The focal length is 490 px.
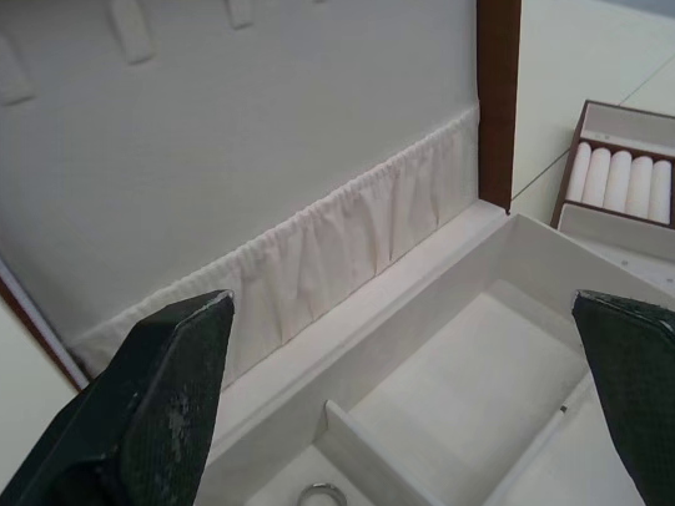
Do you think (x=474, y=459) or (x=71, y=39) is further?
(x=474, y=459)

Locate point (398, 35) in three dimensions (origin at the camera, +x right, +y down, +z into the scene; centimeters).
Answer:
(2.5, -8.9, 20.1)

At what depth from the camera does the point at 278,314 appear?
225mm

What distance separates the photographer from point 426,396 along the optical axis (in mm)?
259

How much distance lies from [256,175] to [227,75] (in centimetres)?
3.8

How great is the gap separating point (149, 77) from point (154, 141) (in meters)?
0.019

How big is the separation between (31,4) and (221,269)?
0.103 metres

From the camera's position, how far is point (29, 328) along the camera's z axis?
0.464 feet

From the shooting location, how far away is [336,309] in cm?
24.6

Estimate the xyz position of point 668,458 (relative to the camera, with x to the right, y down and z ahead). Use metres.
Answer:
(0.048, 0.030, 0.069)

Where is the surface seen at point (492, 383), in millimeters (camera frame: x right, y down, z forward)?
(83, 70, 261)

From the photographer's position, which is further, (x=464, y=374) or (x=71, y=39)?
(x=464, y=374)

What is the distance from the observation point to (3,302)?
0.433 ft

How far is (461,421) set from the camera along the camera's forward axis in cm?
24.6

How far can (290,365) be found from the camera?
224 mm

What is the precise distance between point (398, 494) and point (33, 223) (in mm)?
173

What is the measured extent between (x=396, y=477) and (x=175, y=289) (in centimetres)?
12.1

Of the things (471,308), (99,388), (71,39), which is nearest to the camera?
(99,388)

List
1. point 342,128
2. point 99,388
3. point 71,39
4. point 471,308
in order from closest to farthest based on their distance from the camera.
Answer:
point 99,388 < point 71,39 < point 342,128 < point 471,308

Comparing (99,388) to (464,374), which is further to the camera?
(464,374)

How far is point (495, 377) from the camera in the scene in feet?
0.863

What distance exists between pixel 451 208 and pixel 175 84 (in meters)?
0.174

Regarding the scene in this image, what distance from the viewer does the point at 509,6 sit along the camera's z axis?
0.211 meters
